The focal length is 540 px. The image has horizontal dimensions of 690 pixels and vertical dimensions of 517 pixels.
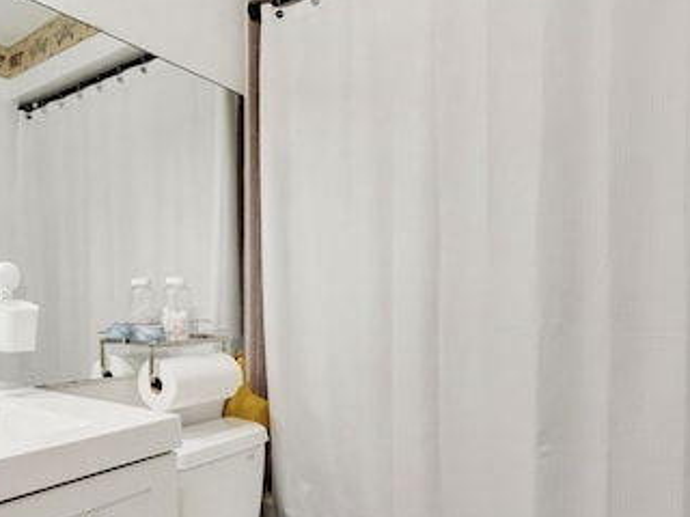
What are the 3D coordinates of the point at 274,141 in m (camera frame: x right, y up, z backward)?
(-0.24, 0.36, -1.72)

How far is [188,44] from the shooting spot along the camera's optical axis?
5.20 feet

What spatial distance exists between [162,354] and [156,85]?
30.9 inches

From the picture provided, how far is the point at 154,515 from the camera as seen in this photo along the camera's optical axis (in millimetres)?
881

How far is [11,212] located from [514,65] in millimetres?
1238

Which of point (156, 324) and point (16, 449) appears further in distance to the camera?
point (156, 324)

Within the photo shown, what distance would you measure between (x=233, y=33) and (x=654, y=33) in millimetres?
1109

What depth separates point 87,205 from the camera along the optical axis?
4.35 ft

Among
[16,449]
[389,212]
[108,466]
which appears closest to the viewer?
[16,449]

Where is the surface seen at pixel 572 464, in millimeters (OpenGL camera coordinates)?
(484, -471, -1352)

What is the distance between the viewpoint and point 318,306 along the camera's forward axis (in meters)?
1.62

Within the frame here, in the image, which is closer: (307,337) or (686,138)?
(686,138)

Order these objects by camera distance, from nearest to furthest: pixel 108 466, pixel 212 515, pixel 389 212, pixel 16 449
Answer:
pixel 16 449
pixel 108 466
pixel 212 515
pixel 389 212

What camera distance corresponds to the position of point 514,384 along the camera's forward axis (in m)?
1.40

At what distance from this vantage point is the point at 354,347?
1.57m

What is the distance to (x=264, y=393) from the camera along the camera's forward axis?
173 cm

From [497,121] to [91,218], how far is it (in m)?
1.04

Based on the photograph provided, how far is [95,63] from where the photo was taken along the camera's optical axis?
1341mm

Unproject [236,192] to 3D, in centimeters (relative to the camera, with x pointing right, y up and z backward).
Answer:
(-38, 22, -178)

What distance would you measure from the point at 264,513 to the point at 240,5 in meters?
1.65

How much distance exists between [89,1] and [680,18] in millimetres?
1294

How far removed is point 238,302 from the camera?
1775 millimetres

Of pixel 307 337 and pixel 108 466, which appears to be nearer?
pixel 108 466
